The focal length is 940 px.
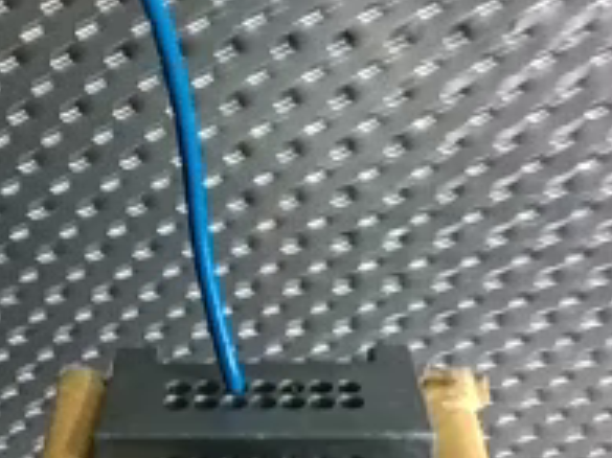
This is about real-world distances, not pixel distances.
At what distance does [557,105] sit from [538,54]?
0.021 metres

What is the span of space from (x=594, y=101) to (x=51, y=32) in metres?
0.196

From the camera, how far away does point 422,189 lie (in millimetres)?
364

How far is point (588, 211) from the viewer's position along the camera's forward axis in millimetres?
370

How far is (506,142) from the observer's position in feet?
1.172

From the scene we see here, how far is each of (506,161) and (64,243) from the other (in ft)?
0.579

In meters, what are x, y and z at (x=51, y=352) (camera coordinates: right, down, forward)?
(-0.111, 0.054, 0.406)

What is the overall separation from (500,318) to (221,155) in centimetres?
13.5

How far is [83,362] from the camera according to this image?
407 millimetres

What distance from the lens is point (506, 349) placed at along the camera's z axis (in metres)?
0.400

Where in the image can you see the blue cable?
[180,98]

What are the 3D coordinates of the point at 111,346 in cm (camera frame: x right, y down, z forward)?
(-8.4, 5.1, 40.2)

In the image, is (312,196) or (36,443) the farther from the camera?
(36,443)

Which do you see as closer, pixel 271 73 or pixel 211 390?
pixel 211 390

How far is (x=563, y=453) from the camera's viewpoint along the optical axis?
0.427 m

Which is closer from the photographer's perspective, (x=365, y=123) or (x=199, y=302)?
(x=365, y=123)

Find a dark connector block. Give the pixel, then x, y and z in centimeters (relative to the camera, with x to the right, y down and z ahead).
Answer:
[262, 453], at (-0.5, 2.7, 11.3)

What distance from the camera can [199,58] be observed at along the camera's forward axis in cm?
34.1

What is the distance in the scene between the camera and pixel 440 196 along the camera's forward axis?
14.43 inches
